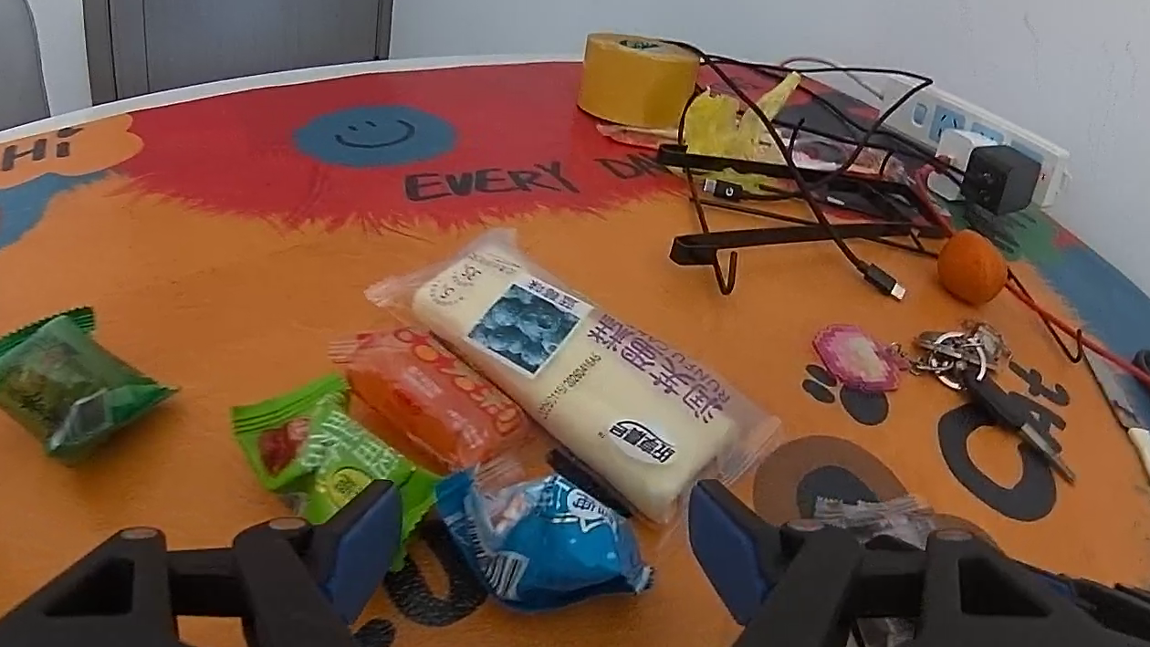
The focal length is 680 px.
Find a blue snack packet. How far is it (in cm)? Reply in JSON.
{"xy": [545, 541], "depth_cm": 15.2}
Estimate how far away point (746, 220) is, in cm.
35.6
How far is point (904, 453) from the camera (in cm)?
23.3
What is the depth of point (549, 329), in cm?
21.5
